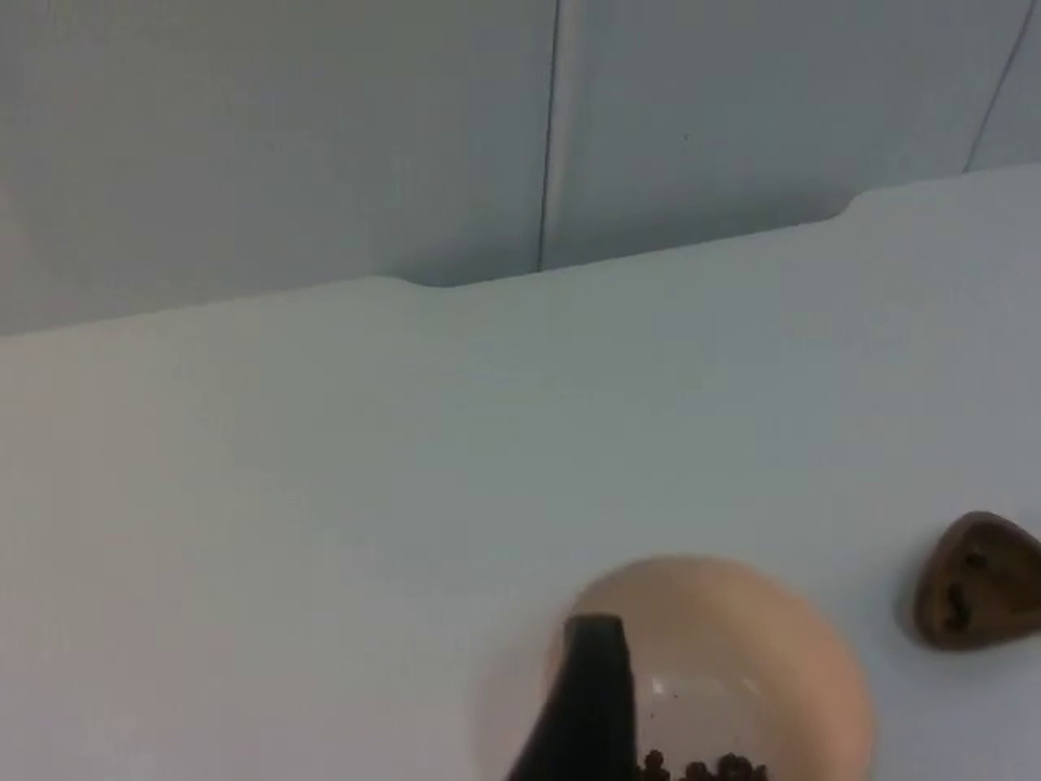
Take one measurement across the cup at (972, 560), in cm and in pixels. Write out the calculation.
Real size ≈ 7.9 cm
Endpoints: (972, 513), (972, 648)
Size in pixels = 648 - 513 = 135 px
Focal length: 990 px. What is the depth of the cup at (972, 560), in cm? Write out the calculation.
Distance = focal length · real size / size in pixels = 990 · 7.9 / 135 = 57.9 cm
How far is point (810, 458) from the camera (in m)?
0.63
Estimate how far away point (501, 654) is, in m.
0.52
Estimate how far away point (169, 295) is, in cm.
68.7
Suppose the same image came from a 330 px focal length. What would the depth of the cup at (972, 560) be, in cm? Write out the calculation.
Distance = focal length · real size / size in pixels = 330 · 7.9 / 135 = 19.3 cm
